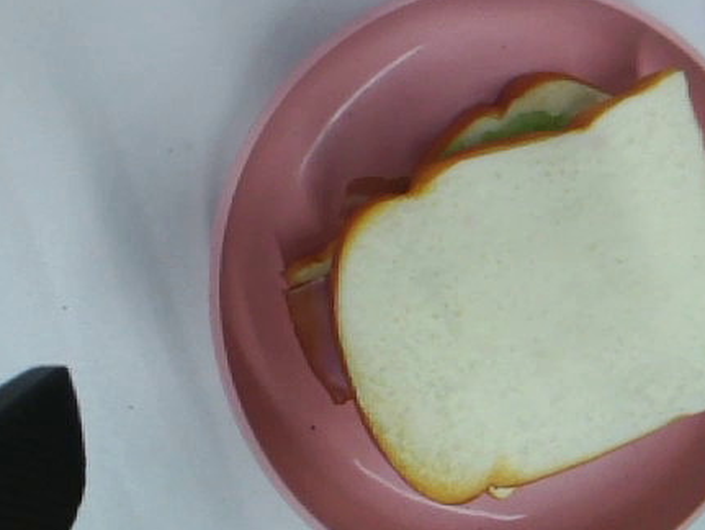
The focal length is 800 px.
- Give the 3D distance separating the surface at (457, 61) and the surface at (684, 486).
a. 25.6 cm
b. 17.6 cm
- b. 17.6 cm
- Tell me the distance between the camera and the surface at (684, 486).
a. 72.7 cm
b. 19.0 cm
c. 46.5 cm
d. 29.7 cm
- d. 29.7 cm
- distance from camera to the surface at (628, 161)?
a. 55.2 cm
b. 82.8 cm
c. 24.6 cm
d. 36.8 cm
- c. 24.6 cm
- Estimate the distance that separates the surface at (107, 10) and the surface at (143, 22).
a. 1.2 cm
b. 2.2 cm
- a. 1.2 cm
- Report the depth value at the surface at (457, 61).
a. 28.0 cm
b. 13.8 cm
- a. 28.0 cm
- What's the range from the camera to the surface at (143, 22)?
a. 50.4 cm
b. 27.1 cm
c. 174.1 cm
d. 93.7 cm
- b. 27.1 cm
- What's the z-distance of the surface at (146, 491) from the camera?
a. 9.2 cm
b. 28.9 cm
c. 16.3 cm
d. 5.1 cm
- b. 28.9 cm
